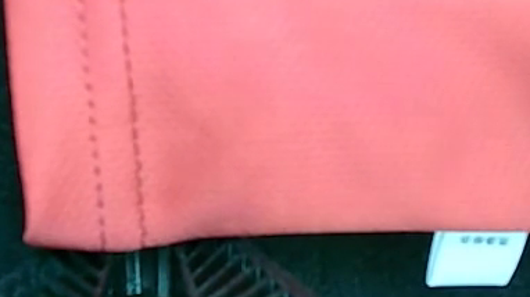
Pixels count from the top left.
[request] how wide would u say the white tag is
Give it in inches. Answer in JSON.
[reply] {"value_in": 0.7}
